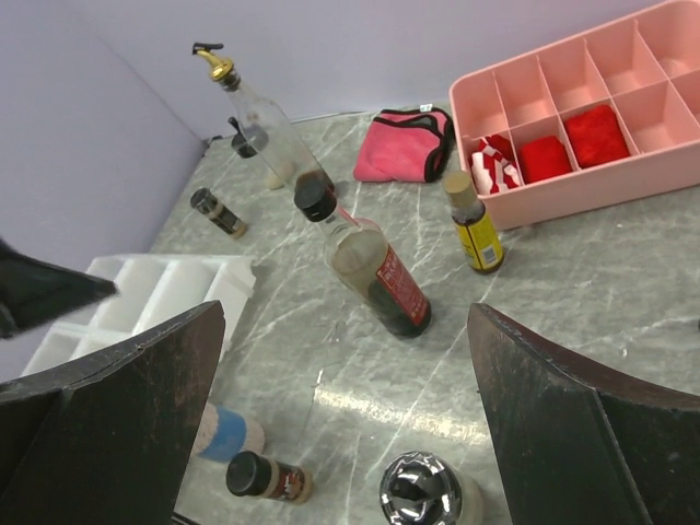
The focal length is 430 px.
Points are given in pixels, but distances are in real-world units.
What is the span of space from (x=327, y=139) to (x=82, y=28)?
1.702 ft

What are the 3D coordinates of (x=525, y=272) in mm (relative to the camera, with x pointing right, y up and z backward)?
(198, -14, -509)

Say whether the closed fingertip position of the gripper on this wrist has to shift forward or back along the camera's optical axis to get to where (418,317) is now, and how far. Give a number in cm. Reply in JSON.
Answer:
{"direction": "forward", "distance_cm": 35.2}

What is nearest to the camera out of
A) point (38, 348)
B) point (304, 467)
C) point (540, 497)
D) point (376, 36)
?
point (540, 497)

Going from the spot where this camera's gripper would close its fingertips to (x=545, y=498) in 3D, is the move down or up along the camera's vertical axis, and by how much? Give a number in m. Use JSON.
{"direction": "down", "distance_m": 0.030}

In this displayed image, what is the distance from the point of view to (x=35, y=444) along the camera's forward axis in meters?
0.065

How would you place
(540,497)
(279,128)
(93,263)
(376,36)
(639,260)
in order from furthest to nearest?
(93,263) → (376,36) → (279,128) → (639,260) → (540,497)

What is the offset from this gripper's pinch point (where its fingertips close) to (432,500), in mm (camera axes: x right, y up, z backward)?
(61, -163, -175)

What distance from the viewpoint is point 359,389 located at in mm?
523

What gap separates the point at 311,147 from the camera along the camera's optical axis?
0.832 meters

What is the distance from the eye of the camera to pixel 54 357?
0.748m

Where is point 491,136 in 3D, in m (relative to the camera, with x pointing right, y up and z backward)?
(0.171, 0.161, -0.552)

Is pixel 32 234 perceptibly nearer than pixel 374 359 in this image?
No

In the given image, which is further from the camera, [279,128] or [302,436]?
[279,128]

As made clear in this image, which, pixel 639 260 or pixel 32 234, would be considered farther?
pixel 32 234

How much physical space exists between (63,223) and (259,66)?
18.59 inches

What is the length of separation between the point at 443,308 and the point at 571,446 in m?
0.460

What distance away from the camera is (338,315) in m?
0.594

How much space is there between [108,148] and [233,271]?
0.457m

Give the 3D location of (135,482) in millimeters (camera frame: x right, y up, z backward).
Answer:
(-49, -48, -93)

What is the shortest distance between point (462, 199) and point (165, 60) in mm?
741

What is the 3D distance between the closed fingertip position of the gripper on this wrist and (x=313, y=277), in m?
0.507

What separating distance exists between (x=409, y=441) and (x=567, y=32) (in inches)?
22.77

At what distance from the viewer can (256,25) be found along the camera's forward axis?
2.397 feet

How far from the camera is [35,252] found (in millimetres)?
758

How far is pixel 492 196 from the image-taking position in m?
0.485

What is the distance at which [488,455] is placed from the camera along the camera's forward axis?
426 mm
